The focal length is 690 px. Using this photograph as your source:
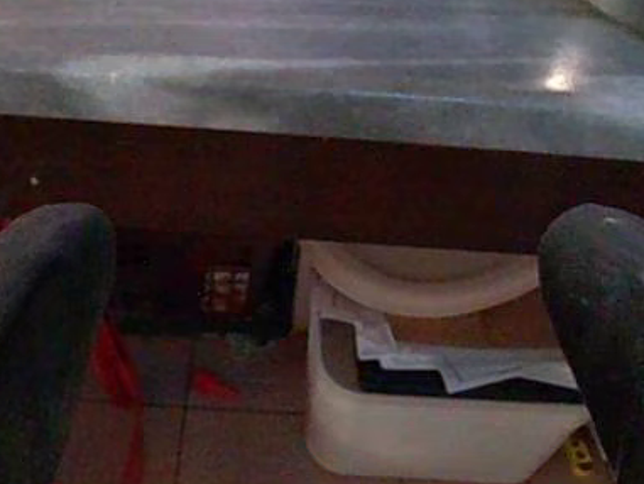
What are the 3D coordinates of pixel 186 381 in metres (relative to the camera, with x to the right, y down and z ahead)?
(-0.176, 0.181, 0.887)

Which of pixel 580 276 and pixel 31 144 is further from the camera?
pixel 31 144

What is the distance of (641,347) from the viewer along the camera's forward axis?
75mm

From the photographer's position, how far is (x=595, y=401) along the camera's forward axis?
0.085 meters

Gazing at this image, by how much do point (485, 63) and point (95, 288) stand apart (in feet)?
0.551

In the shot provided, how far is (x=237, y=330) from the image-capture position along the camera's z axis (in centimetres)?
93.8

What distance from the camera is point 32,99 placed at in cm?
20.6

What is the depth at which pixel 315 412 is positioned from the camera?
811 millimetres

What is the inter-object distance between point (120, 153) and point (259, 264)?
2.206 feet

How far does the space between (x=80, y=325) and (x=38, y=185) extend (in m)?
0.168

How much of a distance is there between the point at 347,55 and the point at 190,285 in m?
0.725

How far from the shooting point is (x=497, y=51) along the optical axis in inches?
8.95

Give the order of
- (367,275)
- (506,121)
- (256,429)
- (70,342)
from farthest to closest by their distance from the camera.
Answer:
(256,429) > (367,275) > (506,121) > (70,342)

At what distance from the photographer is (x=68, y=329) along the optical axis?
0.267ft

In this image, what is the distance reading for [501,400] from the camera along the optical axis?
0.762 meters

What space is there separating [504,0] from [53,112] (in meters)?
0.168

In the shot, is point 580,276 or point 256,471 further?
point 256,471

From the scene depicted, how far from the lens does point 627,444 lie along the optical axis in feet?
0.257

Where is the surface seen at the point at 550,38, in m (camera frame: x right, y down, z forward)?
(0.079, -0.071, 0.237)

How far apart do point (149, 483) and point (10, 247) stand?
2.625 ft

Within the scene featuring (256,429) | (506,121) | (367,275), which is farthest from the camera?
(256,429)

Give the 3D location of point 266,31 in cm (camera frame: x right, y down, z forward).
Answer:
(-1.8, -7.0, 22.3)

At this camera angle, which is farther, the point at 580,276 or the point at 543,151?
the point at 543,151
